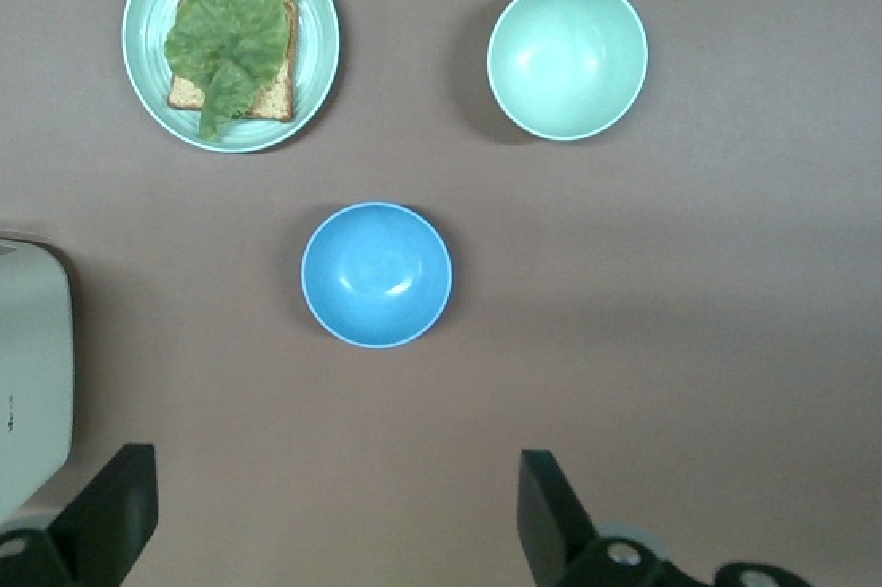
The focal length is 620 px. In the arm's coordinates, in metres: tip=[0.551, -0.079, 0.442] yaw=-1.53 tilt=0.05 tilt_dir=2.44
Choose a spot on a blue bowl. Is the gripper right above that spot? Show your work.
Blue bowl: at (378, 276)
Going straight down, the gripper lands at: (383, 256)
Gap right in the picture ≈ -0.006 m
Gap up in the picture ≈ -0.019 m
Picture right, in the arm's axes = (cos(yaw), sin(yaw)) = (cos(-1.53), sin(-1.53)) = (0.041, -0.999)
Picture up, in the arm's axes = (-sin(yaw), cos(yaw)) = (0.999, 0.041)
Move = gap right × picture right + gap up × picture up = -0.006 × (0.041, -0.999) + (-0.019) × (0.999, 0.041) = (-0.019, 0.005) m
Target = tip + move = (0.551, -0.079) + (-0.019, 0.005) = (0.532, -0.074) m
Distance to move = √((-0.019)² + 0.005²) = 0.01965 m
Lined up (within 0.02 m)? 0.01965 < 0.02, so yes
